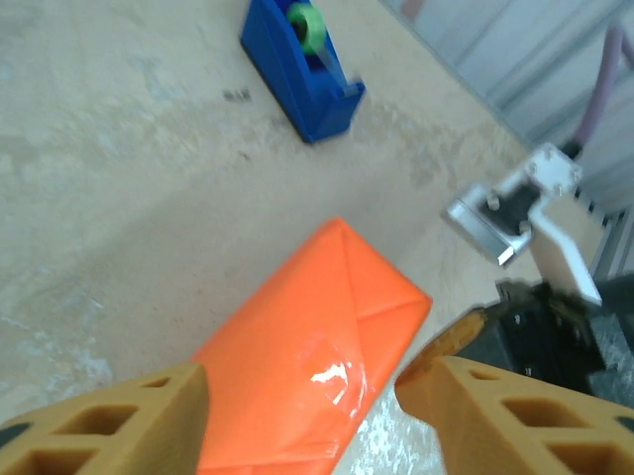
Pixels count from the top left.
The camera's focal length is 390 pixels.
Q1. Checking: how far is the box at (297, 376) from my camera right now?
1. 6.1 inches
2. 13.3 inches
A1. 1

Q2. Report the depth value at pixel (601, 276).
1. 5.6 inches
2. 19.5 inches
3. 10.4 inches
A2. 2

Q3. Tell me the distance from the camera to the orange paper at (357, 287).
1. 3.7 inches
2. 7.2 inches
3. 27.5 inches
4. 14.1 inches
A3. 2

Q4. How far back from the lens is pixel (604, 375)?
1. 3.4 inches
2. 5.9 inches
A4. 2

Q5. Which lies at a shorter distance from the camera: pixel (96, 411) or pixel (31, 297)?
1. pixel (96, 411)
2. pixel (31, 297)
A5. 1

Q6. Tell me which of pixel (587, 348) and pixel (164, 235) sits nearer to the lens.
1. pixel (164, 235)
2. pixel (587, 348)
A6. 2

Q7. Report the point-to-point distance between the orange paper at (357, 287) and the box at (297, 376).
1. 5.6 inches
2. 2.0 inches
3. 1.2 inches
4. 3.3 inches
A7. 2

